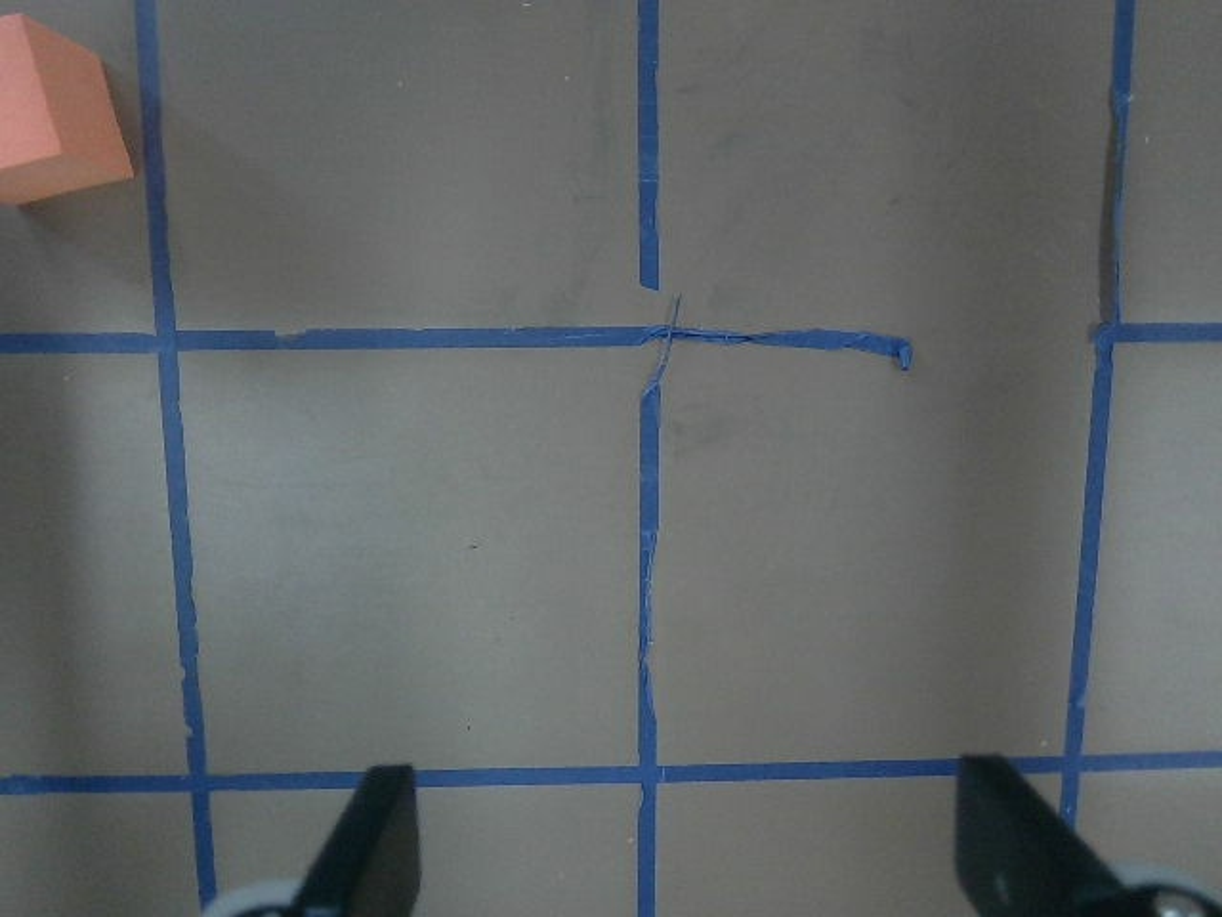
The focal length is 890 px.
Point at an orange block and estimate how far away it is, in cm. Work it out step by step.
Position in the image: (62, 142)
Endpoints: (66, 39), (66, 191)
Size in the image = 191 - 39 = 152 px
Actual size ≈ 6.8 cm
Depth = focal length * actual size / size in the image = 890 * 6.8 / 152 = 39.8 cm
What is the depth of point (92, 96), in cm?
41.5
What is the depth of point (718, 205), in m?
0.45
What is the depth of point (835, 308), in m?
0.46
